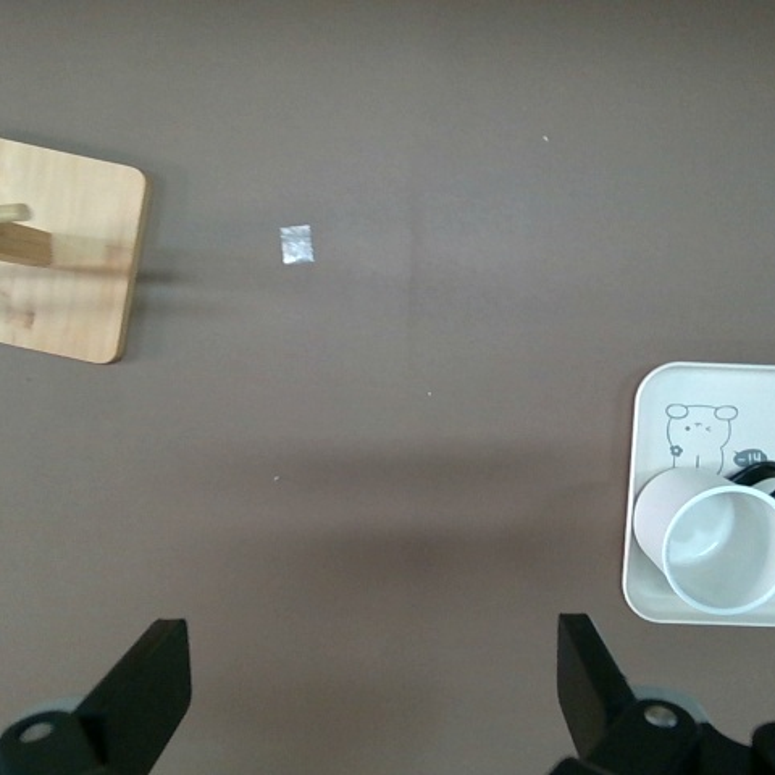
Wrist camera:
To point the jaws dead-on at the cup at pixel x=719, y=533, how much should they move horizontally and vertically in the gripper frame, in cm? 26.4 right / 8.6 down
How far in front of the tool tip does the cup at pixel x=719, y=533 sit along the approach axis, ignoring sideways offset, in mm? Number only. 353
